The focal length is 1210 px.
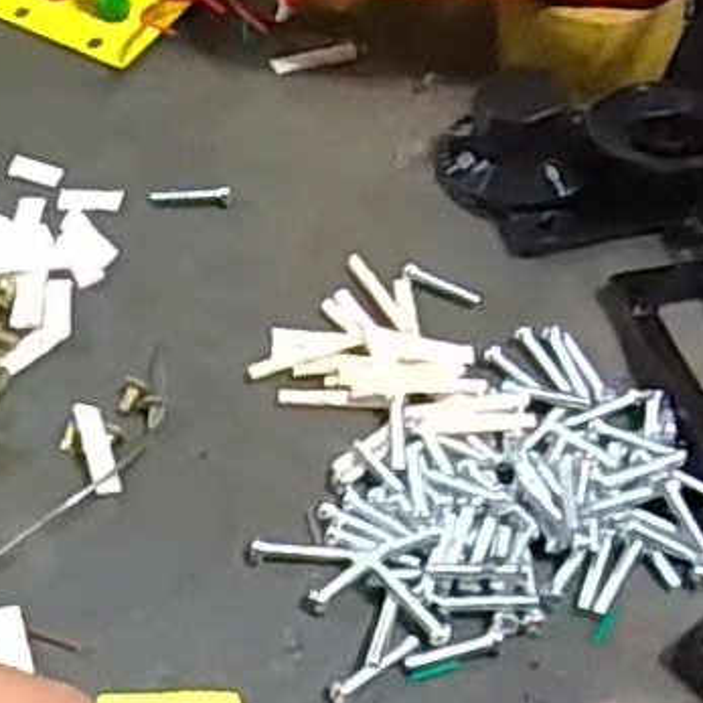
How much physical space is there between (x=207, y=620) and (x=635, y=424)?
12.0 cm

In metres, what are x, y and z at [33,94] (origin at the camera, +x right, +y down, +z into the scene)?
(-0.100, -0.081, 0.379)

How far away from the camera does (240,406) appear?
30.7cm

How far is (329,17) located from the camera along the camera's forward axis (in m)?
0.406

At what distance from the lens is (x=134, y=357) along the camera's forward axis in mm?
316

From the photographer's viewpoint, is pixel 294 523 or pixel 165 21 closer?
pixel 294 523

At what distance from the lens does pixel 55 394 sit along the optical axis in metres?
0.305

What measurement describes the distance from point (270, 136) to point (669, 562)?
0.581 ft

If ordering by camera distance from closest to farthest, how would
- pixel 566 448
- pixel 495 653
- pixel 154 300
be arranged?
pixel 495 653
pixel 566 448
pixel 154 300

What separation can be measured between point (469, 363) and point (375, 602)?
0.242ft

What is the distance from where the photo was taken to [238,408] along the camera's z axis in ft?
1.007

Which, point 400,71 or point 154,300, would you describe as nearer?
point 154,300

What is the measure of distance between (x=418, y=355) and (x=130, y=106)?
132mm

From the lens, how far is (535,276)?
1.116 feet

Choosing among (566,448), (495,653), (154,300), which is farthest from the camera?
(154,300)

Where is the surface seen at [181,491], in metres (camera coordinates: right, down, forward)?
(-0.041, 0.034, 0.291)

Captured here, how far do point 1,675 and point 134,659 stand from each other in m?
0.115

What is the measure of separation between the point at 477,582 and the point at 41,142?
19.0 cm

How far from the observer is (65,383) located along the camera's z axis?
1.009 feet

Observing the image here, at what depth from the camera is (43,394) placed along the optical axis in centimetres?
30.4

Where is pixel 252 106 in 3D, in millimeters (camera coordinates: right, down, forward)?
(-31, -78, 382)

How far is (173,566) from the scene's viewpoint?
10.99 inches

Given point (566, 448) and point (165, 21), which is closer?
point (566, 448)
